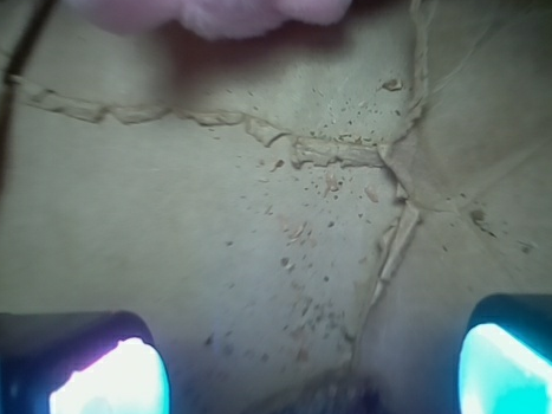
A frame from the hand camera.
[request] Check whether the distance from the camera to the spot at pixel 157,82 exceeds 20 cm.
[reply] no
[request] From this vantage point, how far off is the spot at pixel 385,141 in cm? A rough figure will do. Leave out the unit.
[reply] 10
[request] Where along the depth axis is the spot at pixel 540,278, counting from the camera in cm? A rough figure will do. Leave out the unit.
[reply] 9
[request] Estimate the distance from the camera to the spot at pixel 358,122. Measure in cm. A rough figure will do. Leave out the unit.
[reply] 10
